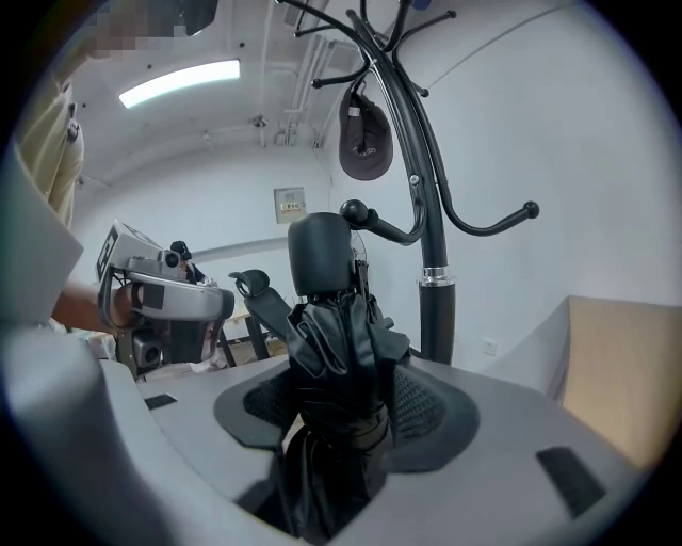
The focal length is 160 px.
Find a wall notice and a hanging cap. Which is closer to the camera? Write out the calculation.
Wall notice: at (289, 204), depth ≈ 237.3 cm
Hanging cap: at (367, 133), depth ≈ 37.7 cm
Depths: 37.7 < 237.3
Closer to the camera: hanging cap
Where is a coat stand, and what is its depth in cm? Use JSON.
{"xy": [424, 224], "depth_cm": 17.1}
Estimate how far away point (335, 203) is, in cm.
253.3
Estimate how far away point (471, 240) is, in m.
0.821
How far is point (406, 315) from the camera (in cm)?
150.5
